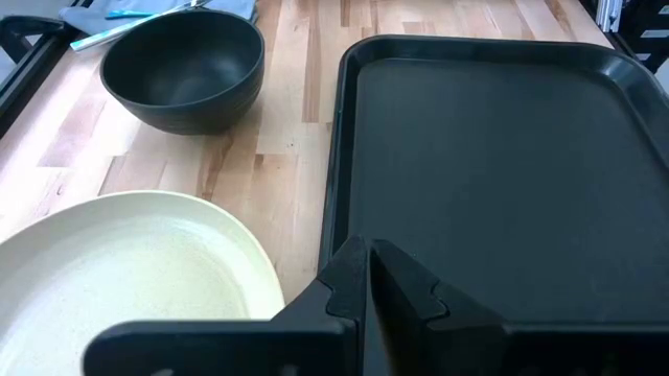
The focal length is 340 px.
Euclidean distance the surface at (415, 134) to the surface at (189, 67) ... 0.272 m
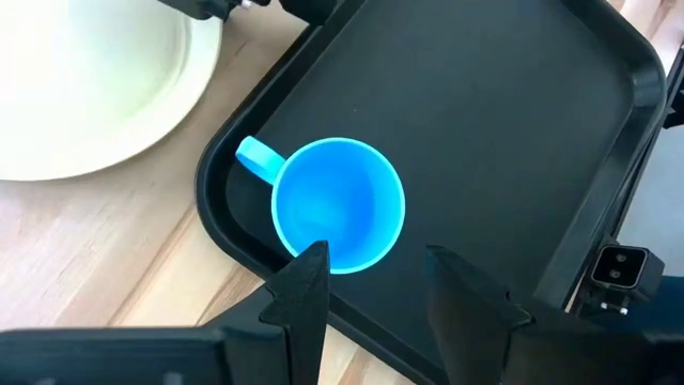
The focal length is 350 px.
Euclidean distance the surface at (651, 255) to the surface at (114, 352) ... 0.459 m
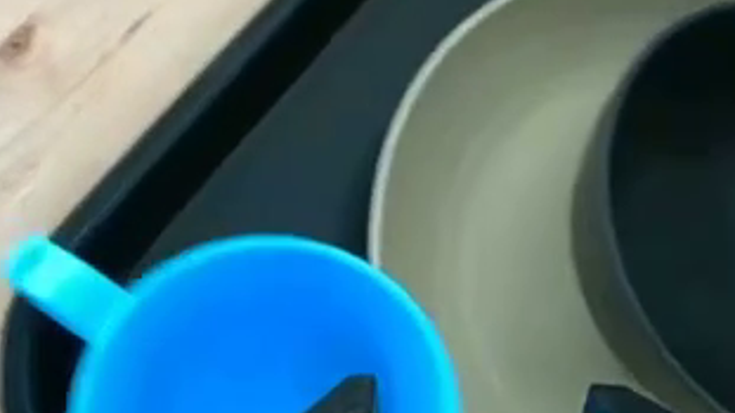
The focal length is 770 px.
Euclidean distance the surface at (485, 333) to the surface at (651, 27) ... 0.155 m
